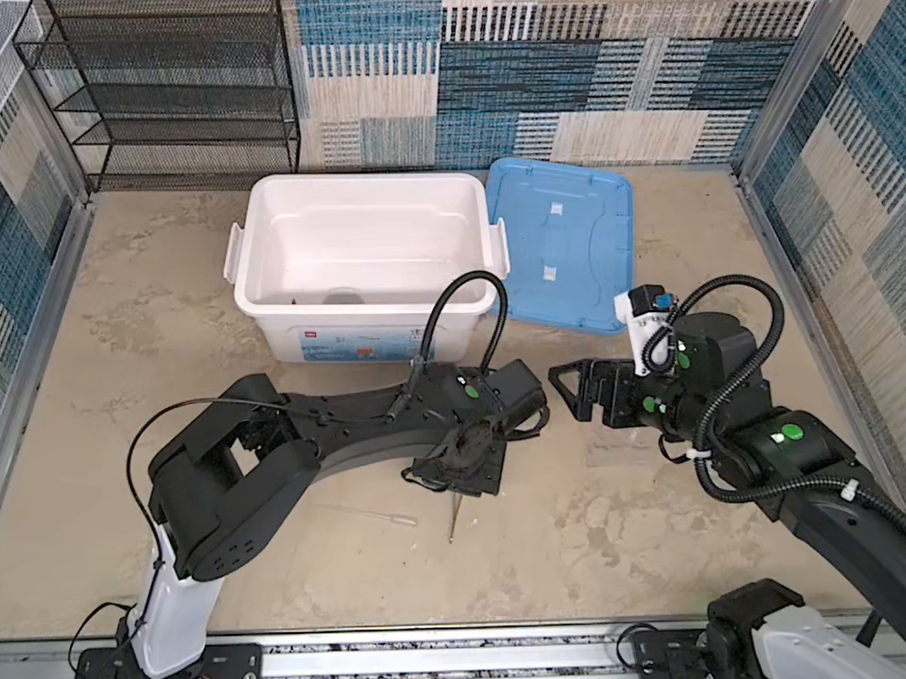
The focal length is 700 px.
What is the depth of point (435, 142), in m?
1.23
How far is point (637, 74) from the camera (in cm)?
114.0
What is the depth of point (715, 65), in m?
1.13
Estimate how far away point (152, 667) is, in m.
0.61
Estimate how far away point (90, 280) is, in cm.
109.8
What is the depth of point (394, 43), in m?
1.08
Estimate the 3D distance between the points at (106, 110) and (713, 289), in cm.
93.3
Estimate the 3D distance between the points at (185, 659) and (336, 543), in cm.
24.2
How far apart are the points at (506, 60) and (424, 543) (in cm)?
72.5
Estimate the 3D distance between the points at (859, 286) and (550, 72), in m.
0.55
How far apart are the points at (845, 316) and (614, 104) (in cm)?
47.9
